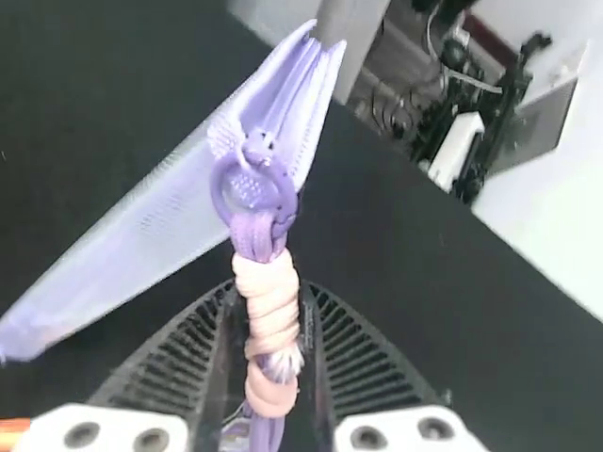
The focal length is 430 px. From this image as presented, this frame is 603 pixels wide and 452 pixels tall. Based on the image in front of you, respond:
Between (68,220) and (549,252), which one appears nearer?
(68,220)

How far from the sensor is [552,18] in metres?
1.202

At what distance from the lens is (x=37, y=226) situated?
28.8 centimetres

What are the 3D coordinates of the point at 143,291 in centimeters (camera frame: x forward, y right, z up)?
(30.2, -10.7, -4.9)

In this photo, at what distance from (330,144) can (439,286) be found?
6.28 inches

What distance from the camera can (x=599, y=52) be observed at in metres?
0.980

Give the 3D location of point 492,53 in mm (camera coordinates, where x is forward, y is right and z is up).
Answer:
(1328, 607, 521)

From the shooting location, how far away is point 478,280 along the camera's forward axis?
0.396 m

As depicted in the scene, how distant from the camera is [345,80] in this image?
57.6 centimetres

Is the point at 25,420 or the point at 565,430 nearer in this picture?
the point at 25,420

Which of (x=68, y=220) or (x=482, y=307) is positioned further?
(x=482, y=307)

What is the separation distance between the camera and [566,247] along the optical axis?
0.730 metres

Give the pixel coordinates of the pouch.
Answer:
(171, 217)

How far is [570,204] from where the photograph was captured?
2.559 feet

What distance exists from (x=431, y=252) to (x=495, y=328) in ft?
0.296

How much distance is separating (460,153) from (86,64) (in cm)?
88.2

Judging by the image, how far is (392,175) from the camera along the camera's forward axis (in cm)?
39.0

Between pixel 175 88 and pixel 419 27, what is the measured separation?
44.69 inches
